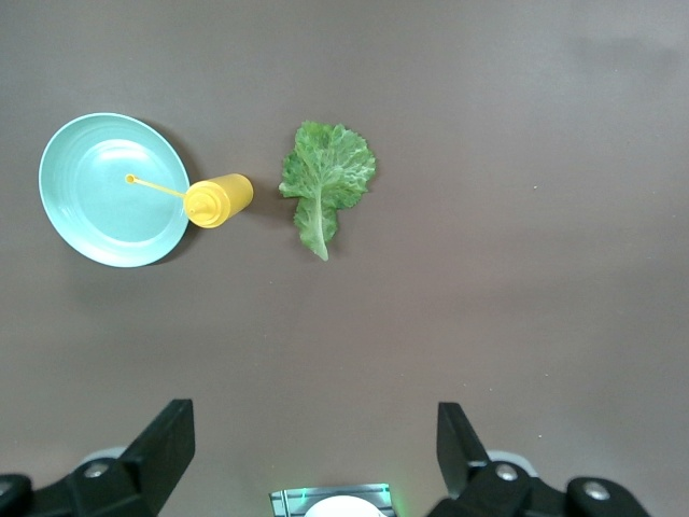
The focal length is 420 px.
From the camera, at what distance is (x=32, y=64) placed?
522mm

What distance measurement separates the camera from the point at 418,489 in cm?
68.1

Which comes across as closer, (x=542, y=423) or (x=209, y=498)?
(x=542, y=423)

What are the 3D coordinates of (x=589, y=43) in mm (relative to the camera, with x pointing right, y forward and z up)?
(297, 505, 266)

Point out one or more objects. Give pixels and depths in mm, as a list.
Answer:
- lettuce (325,178): 533 mm

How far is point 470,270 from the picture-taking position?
0.583 meters

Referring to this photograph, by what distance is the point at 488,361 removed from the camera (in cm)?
61.8

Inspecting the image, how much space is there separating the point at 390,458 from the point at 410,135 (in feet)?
1.628

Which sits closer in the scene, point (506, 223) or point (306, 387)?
point (506, 223)

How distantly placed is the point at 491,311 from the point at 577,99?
299 mm

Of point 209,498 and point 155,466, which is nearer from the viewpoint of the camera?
point 155,466

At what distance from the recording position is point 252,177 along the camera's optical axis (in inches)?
21.85

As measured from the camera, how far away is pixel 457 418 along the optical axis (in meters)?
0.133

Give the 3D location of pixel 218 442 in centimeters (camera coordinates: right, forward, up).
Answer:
(-20.7, 66.4, -29.1)

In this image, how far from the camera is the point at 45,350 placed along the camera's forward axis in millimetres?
626

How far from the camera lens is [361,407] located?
2.107ft

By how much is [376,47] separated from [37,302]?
59.6 cm

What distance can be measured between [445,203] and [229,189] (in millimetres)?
280
